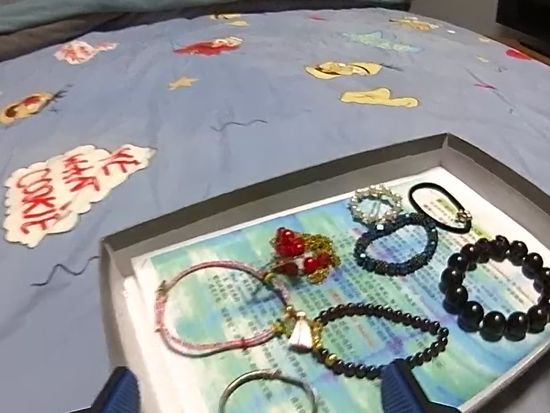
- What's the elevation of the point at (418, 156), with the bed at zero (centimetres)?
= 2.0
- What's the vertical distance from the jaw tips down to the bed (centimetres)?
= 6.4
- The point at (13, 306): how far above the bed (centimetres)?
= 0.0
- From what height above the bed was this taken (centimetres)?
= 18.0
